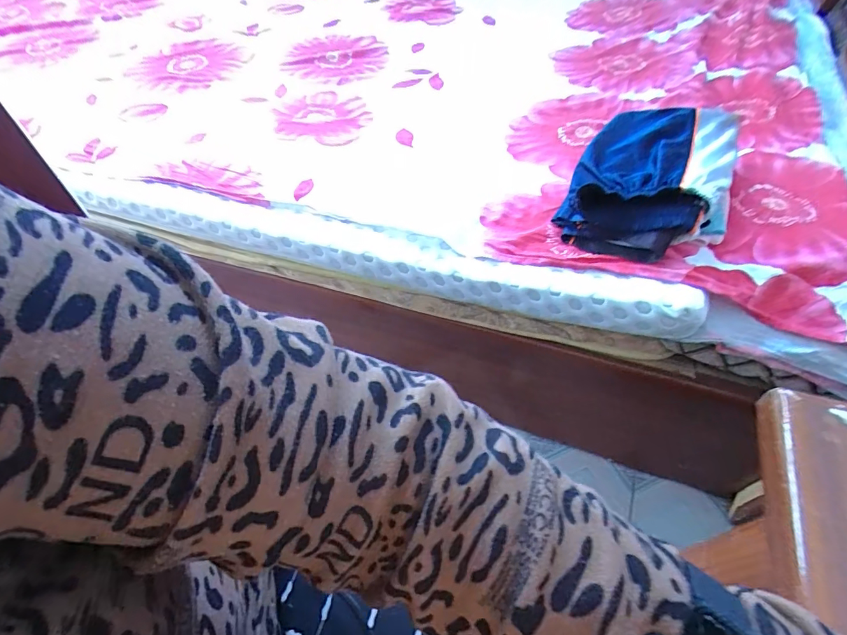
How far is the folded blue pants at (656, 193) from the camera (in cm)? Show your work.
Edges: (552, 216), (728, 215)
Real size ≈ 25.3 cm
Size in the image = sqrt((728 - 552)^2 + (216 - 215)^2) = 176 px
Focal length ≈ 440 px
Depth = focal length * real size / size in the image = 440 * 25.3 / 176 = 63.2 cm
